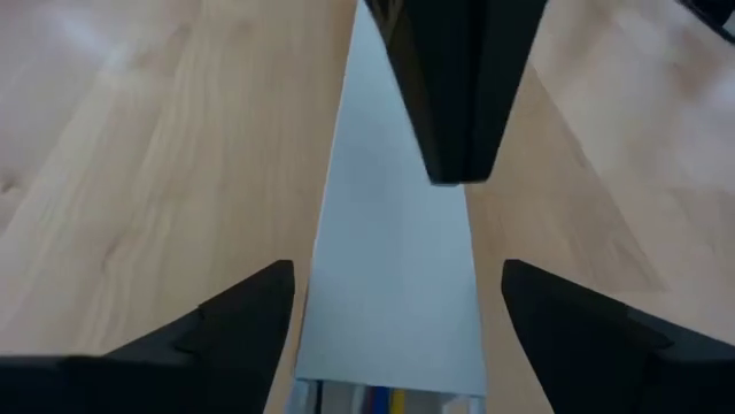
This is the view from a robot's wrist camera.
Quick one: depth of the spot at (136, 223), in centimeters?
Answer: Roughly 16 cm from the viewpoint.
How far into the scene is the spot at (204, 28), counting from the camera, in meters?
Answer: About 0.27 m from the camera.
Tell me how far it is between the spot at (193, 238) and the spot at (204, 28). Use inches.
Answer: Close to 7 in.
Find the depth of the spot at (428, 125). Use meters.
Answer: Around 0.08 m.
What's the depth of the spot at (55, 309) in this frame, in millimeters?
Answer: Estimated at 137 mm.
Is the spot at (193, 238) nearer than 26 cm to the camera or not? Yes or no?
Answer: Yes.
